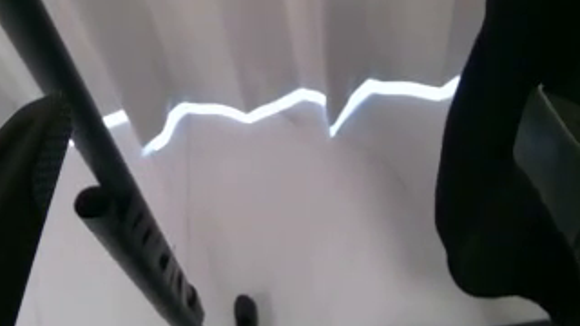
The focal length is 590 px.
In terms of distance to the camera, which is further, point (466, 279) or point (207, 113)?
point (207, 113)

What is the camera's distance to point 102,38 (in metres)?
1.080

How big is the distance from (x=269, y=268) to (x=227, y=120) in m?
0.361

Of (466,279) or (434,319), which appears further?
(434,319)

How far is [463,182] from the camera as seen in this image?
0.645m

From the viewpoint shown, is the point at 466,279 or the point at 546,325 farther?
the point at 546,325

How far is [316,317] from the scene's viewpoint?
1077 mm

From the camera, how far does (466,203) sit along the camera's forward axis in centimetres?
66.1

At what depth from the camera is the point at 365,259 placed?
1125 millimetres

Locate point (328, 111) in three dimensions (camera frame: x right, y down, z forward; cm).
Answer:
(8.2, -11.3, 128.9)

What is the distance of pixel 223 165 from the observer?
49.35 inches

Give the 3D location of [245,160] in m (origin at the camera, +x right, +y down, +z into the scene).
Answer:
(-0.096, -0.007, 1.257)

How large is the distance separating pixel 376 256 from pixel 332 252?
3.17 inches

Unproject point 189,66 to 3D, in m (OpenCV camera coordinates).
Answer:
(-0.217, -0.208, 1.244)

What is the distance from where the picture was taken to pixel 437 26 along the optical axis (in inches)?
46.56

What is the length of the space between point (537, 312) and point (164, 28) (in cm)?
85.4

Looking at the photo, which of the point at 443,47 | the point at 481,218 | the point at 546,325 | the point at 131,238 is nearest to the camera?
the point at 131,238

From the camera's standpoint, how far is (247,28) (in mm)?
1154

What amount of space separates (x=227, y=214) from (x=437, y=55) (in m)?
0.553

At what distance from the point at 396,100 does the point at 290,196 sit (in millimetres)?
321

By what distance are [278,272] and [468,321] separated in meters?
0.342

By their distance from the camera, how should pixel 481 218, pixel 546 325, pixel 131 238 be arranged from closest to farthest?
pixel 131 238 → pixel 481 218 → pixel 546 325

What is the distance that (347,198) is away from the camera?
1196mm
